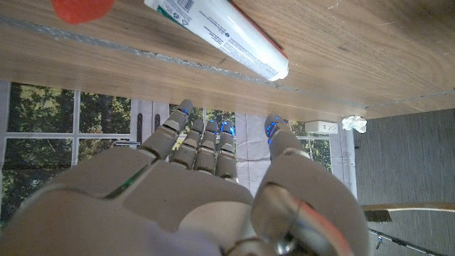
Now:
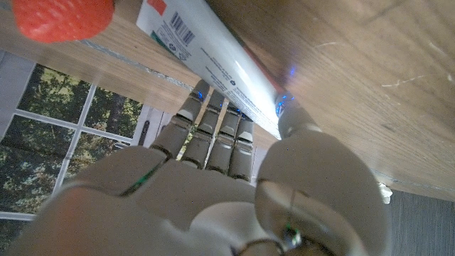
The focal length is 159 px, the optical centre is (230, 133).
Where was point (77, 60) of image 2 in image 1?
[62, 62]
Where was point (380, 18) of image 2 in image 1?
out of view
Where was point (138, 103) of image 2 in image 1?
[126, 99]
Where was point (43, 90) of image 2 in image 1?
[27, 108]
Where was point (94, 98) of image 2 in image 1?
[82, 104]
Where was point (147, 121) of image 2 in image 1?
[139, 114]
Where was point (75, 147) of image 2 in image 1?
[78, 155]
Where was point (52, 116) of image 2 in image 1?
[45, 131]
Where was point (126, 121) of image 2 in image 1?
[119, 119]
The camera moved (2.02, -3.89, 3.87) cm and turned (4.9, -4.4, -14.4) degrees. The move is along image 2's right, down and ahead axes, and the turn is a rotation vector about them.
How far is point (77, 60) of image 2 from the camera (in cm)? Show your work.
Match in image 1: (62, 62)
Lens distortion: small, but non-square pixels can throw off triangulation
Depth by eye ≈ 25.3 cm
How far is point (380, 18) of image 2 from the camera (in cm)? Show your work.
Match in image 1: out of view, so can't triangulate
Depth by eye ≈ 7.5 cm
